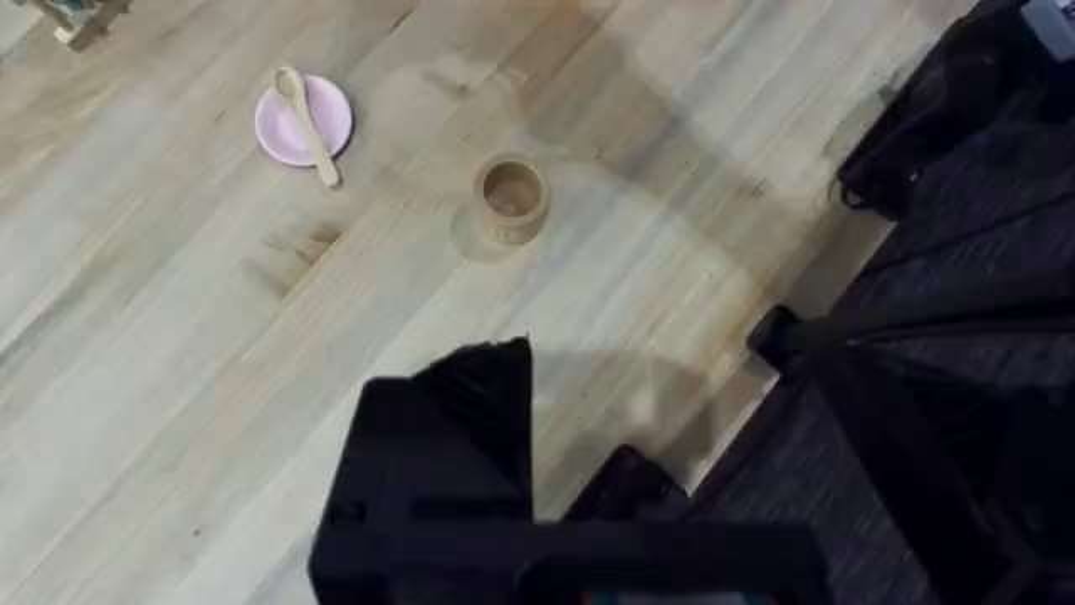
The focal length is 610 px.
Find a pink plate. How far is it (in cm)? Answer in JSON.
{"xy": [277, 128], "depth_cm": 51.2}
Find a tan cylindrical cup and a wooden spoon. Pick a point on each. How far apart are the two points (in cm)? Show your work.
Tan cylindrical cup: at (509, 185), depth: about 48.4 cm
Wooden spoon: at (289, 84), depth: about 51.2 cm
Offset in the image plane: about 20.6 cm
Depth offset = 51.2 - 48.4 = 2.8 cm
Total distance = sqrt(offset in the image plane^2 + depth offset^2) = sqrt(20.6^2 + 2.8^2) = 20.8 cm
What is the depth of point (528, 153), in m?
0.525
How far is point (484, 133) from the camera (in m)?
0.526
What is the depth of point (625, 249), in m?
0.519
